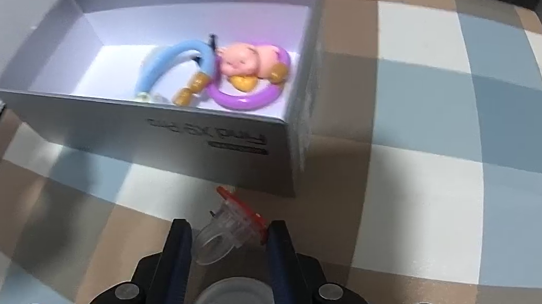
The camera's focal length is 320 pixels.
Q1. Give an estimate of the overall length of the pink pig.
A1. 3.3 cm

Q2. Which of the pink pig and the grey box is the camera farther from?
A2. the grey box

